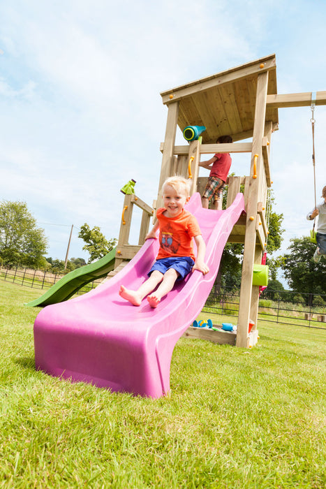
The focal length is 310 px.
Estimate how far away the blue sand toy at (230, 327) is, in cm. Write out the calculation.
Edges: (221, 326), (236, 328)
Real span: about 29.5 cm
Span in the image = sqrt((236 - 221)^2 + (328 - 326)^2) = 15 px
Depth = focal length * real span / span in the image = 310 * 29.5 / 15 = 609.7 cm
